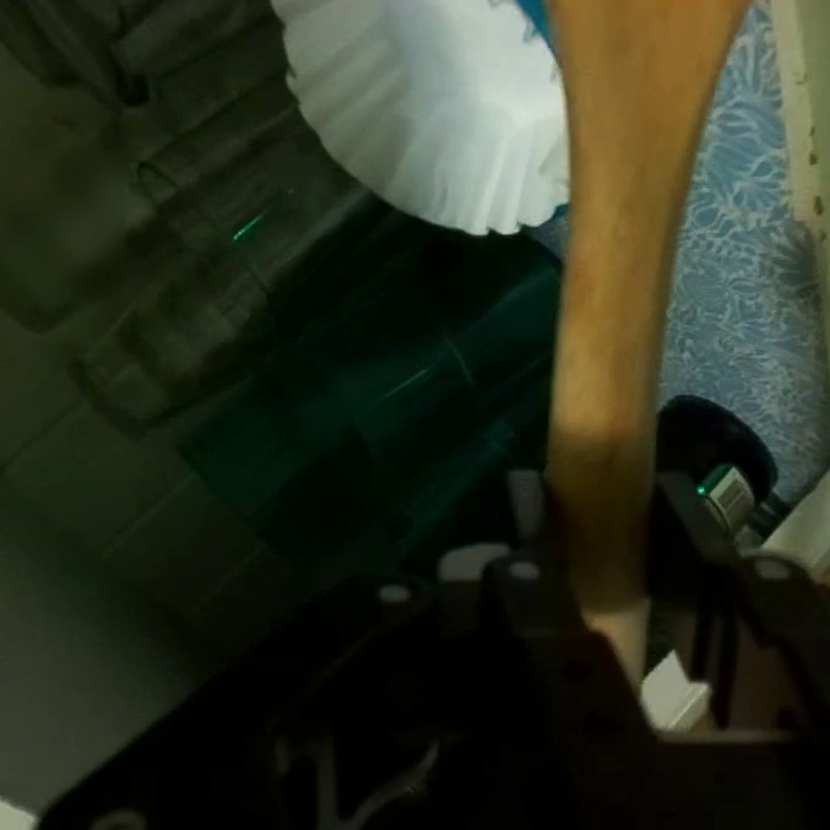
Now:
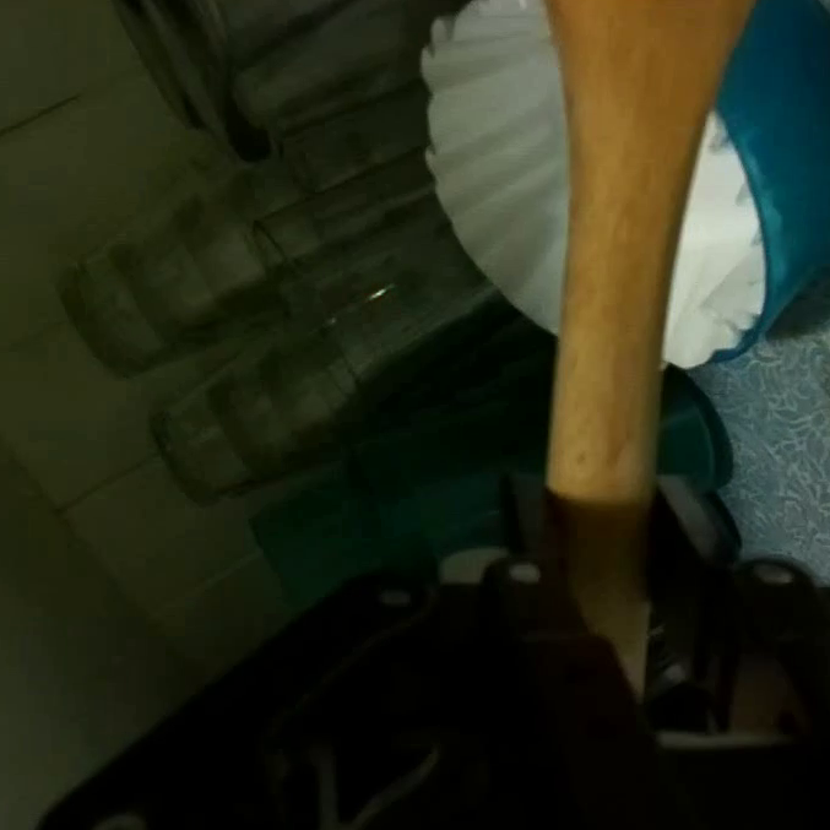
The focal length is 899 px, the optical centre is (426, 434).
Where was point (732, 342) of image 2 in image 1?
[566, 196]
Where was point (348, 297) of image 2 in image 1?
[234, 223]
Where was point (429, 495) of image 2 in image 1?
[342, 381]
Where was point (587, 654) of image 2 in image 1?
on the gripper
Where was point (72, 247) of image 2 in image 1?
out of view
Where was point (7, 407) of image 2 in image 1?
out of view
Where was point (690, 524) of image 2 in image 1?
on the gripper
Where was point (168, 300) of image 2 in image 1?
[68, 253]
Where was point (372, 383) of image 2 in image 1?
[270, 295]
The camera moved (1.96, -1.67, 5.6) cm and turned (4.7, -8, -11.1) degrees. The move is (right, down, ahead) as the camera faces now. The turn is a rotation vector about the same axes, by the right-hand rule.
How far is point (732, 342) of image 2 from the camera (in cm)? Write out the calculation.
In image 1: (566, 196)
Lens distortion: small
Without the rotation = (566, 196) rotated by (-4.7, 8, 11.1) degrees = (732, 310)
Parallax in y = 310 - 342 = -32 px
Pixels from centre = 310 - 434 = -124 px
Depth = (focal length · move down - pixels from centre · move ahead) / parallax = (899 · (-1.67) - (-124) · 5.6) / (-32) = (-1501.33 - (-694.4)) / (-32) = -806.93 / (-32) = 25.2 cm
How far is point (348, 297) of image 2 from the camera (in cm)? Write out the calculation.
In image 1: (234, 223)
Lens distortion: small
Without the rotation = (234, 223) rotated by (-4.7, 8, 11.1) degrees = (399, 282)
Parallax in x = 399 - 348 = 51 px
Pixels from centre = 399 - 426 = -27 px
Depth = (focal length · move right - pixels from centre · move ahead) / parallax = (899 · 1.96 - (-27) · 5.6) / 51 = (1762.04 - (-151.2)) / 51 = 1913.24 / 51 = 37.5 cm
